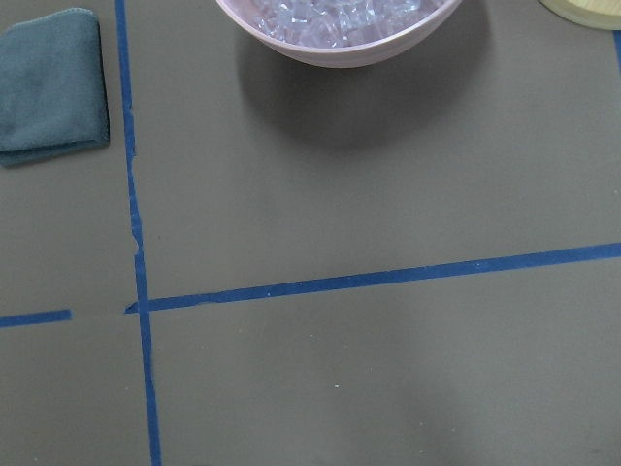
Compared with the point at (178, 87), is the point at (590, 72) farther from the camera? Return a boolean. false
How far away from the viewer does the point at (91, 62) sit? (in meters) 0.399
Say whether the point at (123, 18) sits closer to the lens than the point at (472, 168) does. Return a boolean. false
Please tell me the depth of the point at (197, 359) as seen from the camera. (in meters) 0.373
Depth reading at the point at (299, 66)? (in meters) 0.371
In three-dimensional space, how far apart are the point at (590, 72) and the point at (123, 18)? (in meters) 0.390
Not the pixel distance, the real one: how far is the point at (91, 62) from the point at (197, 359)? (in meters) 0.278
